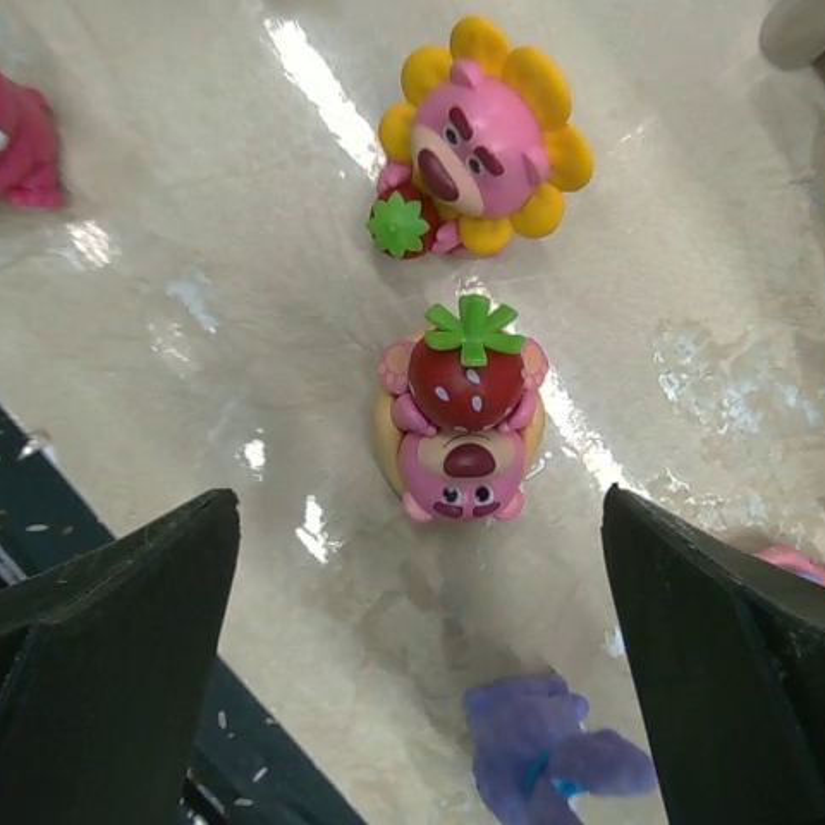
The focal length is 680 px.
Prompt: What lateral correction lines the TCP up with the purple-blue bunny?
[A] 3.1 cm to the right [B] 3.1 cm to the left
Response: A

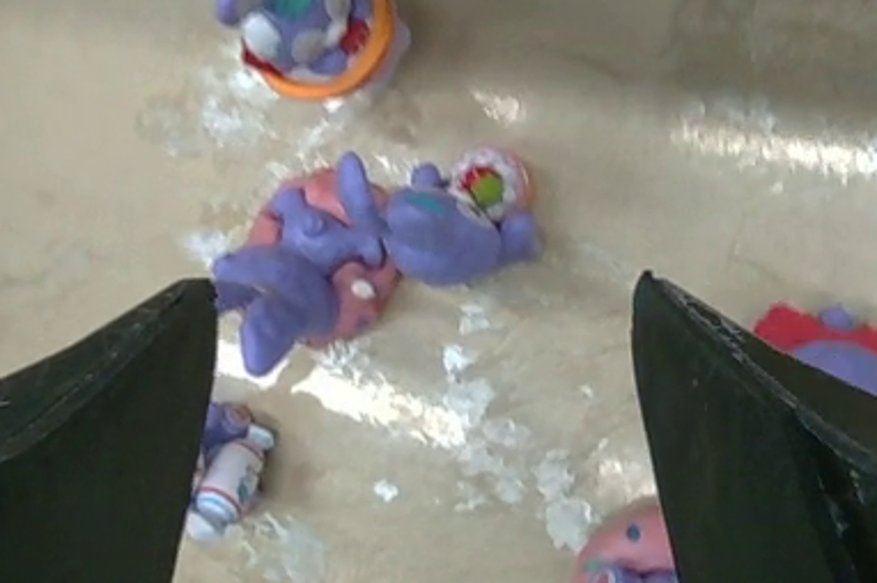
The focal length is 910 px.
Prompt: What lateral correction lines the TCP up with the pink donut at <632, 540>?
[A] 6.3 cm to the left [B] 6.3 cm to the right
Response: B

